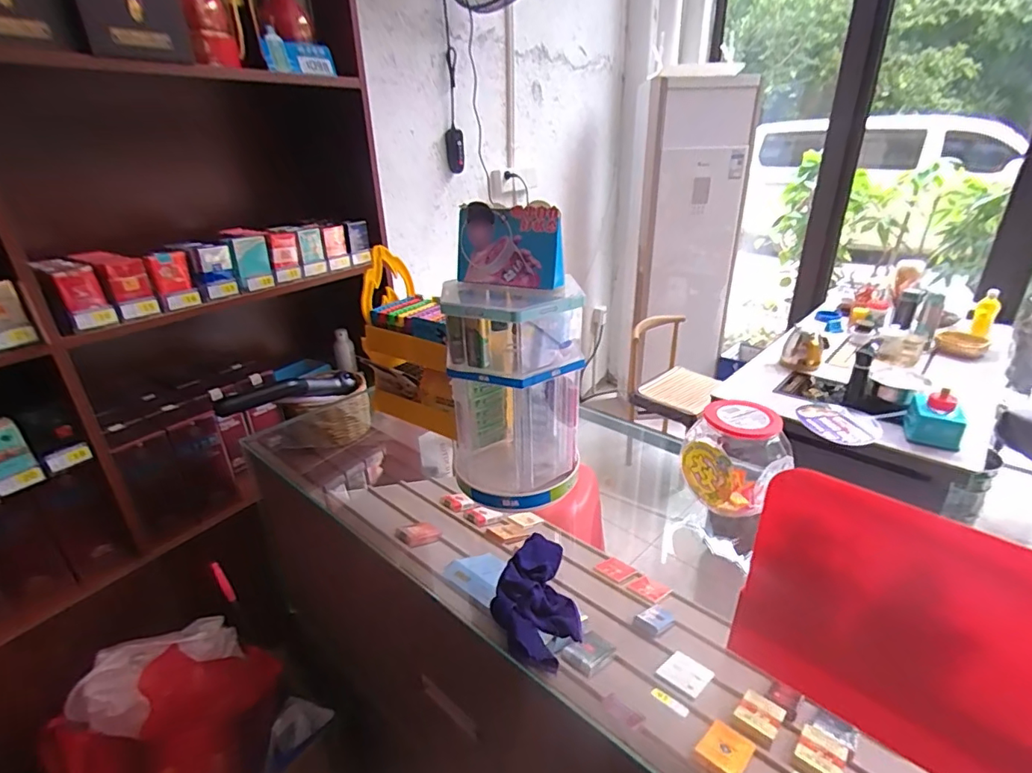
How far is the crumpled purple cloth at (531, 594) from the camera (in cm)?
62.4
